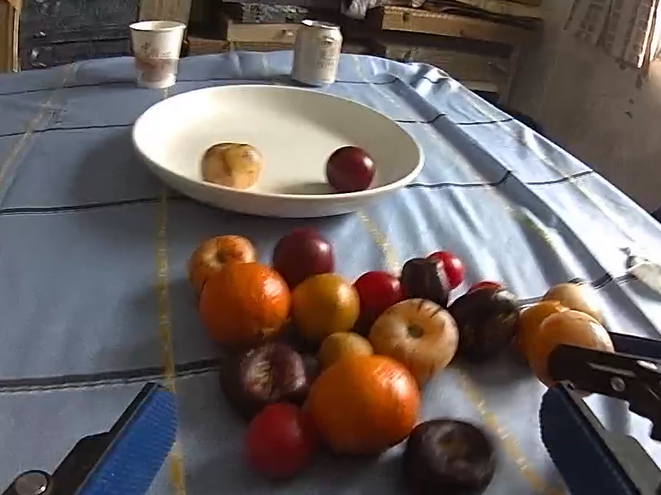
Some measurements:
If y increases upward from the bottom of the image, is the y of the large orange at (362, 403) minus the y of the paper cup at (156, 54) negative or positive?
negative
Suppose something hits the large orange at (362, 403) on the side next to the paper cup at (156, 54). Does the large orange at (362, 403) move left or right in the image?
right
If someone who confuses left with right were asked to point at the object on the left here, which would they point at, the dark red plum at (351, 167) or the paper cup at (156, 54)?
the dark red plum
